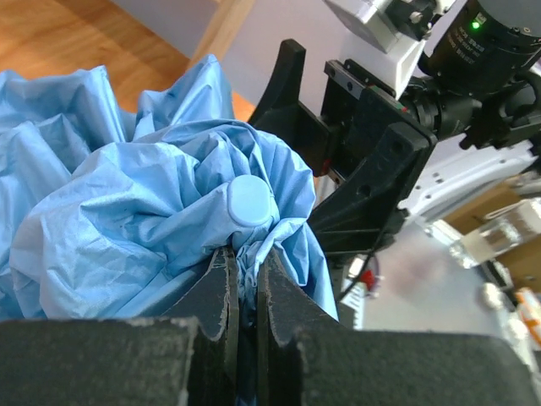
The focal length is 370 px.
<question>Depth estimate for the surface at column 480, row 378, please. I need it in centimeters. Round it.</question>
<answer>about 3 centimeters</answer>
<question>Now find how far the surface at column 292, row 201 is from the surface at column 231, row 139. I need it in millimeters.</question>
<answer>about 36 millimeters</answer>
